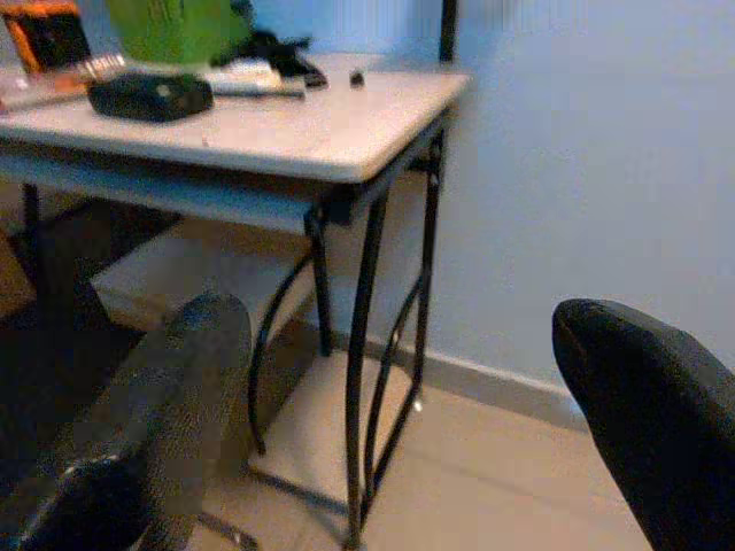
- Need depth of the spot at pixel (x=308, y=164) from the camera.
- Estimated at 37.3 centimeters.
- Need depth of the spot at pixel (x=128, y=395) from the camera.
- Estimated at 6.3 centimeters.
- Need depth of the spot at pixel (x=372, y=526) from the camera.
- Estimated at 86.3 centimeters.
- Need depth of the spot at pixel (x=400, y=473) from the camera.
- Estimated at 92.5 centimeters.
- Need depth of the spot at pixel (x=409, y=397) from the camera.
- Estimated at 104.2 centimeters.
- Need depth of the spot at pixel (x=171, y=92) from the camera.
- Estimated at 44.0 centimeters.
